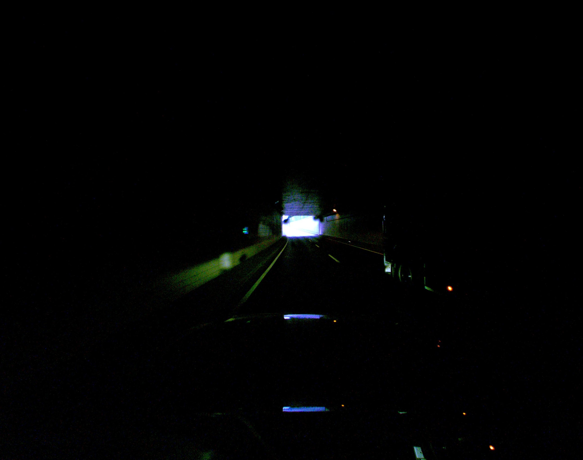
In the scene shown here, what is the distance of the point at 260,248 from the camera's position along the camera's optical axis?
560 inches

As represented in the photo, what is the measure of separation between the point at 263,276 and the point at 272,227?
14.9 m

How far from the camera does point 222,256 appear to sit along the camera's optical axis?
281 inches

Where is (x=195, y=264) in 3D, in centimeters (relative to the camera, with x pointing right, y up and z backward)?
(-243, -86, -528)

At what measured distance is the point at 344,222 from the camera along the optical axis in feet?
96.3

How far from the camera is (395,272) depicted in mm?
5179

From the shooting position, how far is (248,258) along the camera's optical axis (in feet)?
35.0

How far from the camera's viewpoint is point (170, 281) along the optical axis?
4.15m

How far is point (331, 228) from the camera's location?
38342 millimetres

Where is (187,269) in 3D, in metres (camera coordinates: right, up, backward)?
(-2.40, -0.88, -4.83)

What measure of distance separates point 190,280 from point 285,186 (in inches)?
469

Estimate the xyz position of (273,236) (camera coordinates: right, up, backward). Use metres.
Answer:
(-2.27, -0.79, -22.66)

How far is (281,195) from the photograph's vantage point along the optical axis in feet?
65.2

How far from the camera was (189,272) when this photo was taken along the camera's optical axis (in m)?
4.92
